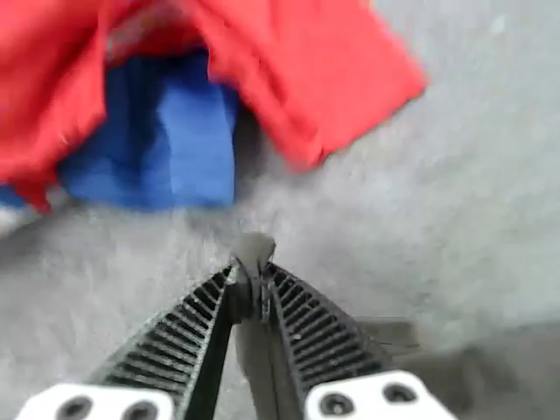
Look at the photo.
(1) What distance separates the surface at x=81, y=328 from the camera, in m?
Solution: 0.20 meters
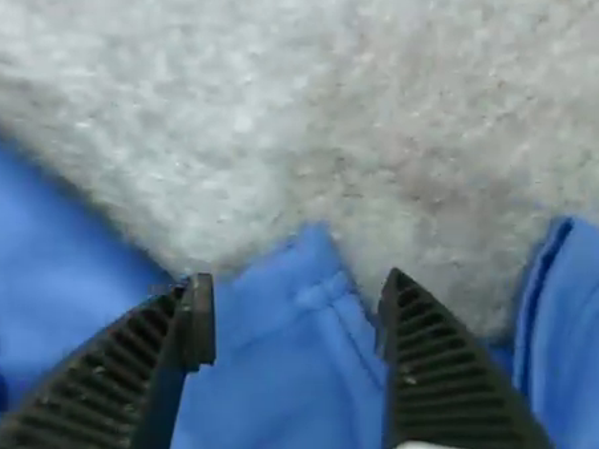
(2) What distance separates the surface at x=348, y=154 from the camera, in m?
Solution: 0.14 meters
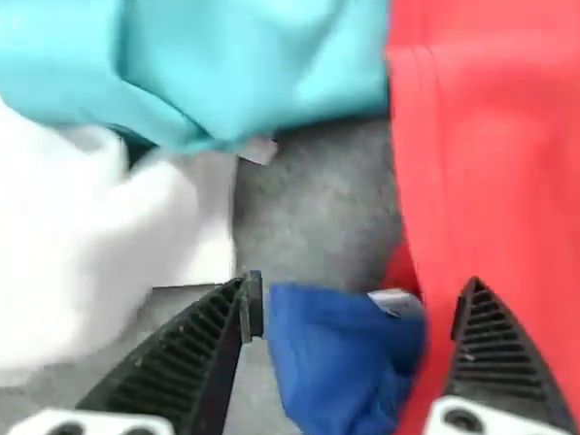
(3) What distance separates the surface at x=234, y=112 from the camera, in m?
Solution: 0.14 meters
